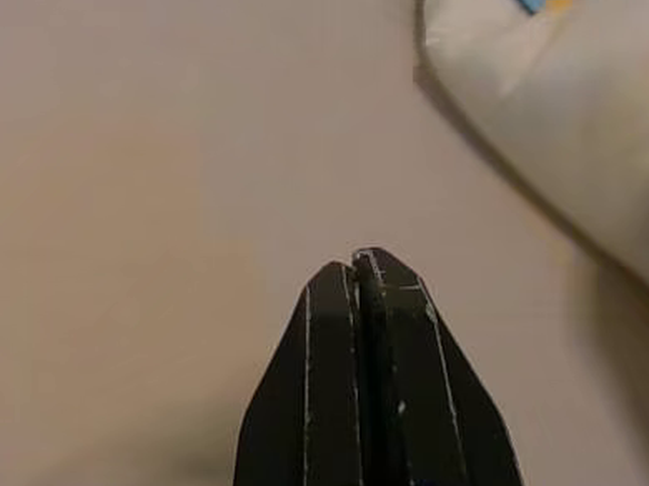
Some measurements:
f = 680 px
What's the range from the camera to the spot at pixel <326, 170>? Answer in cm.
Roughly 27.8 cm.
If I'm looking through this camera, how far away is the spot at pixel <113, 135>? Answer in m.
I'd estimate 0.284 m.
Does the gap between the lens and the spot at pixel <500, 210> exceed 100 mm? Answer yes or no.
Yes
